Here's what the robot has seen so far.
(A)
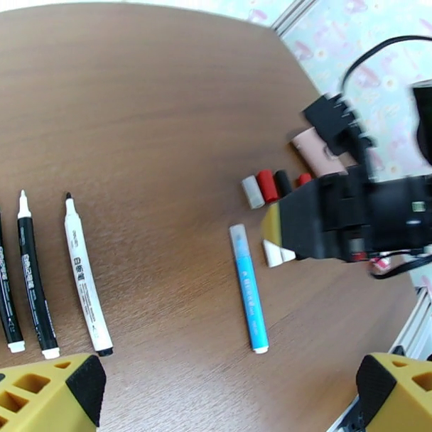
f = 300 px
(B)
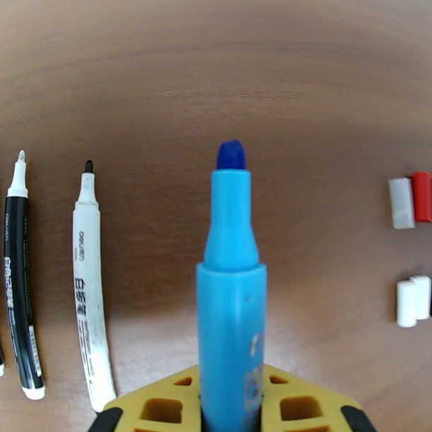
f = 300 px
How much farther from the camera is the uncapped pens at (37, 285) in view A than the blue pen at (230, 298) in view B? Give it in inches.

5.2

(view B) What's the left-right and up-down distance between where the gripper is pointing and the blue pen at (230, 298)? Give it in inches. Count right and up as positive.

-0.1, 1.9

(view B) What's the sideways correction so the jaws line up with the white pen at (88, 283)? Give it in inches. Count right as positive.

-2.9

